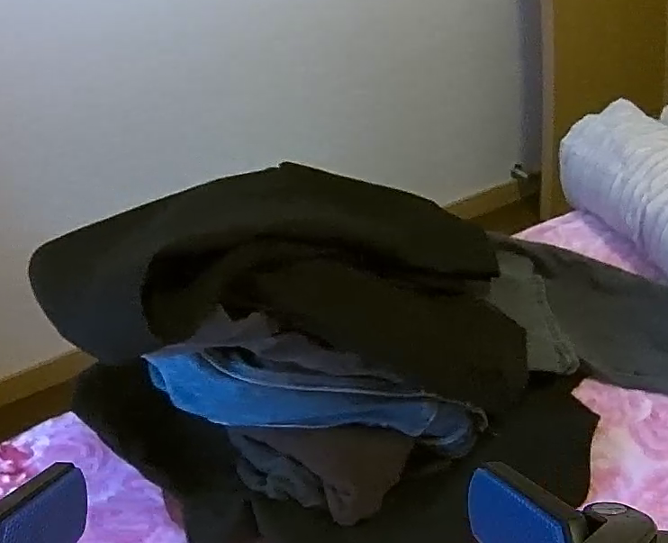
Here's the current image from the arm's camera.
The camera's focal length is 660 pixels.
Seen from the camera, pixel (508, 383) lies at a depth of 50cm.
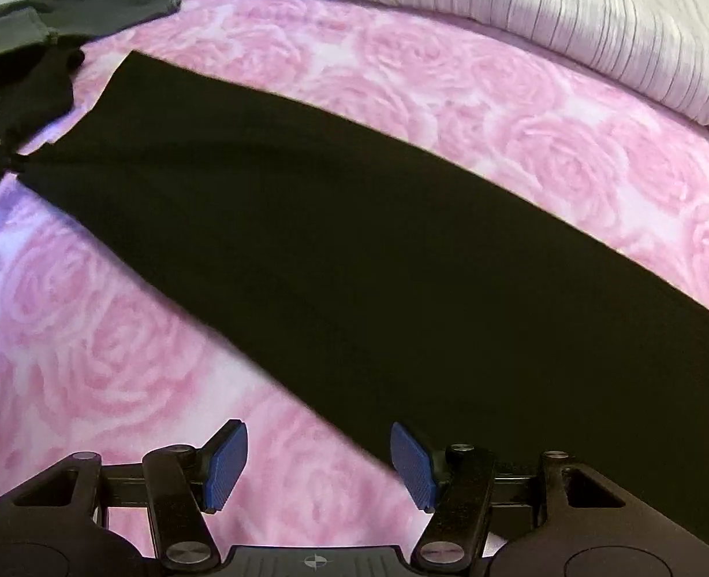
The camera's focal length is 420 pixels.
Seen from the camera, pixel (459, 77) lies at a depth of 37cm.
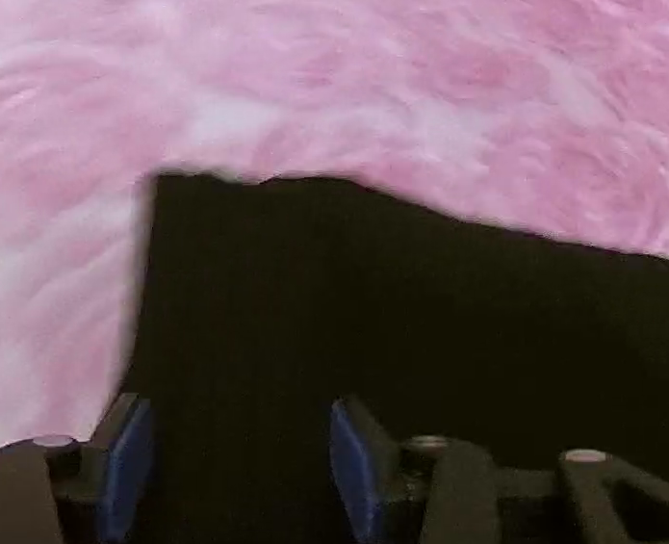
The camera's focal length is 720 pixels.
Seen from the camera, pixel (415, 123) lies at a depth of 36cm.
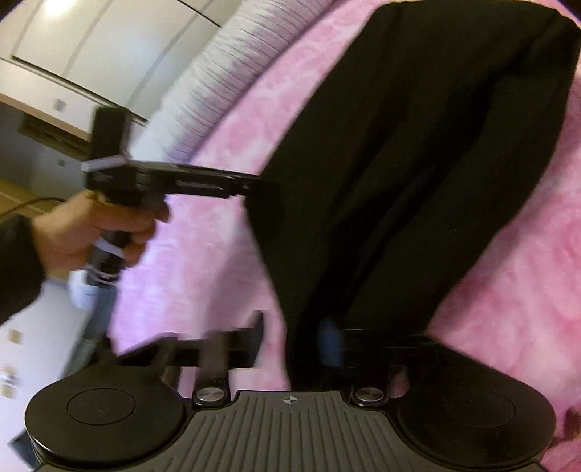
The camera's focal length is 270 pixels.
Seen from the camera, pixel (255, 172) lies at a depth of 34cm.
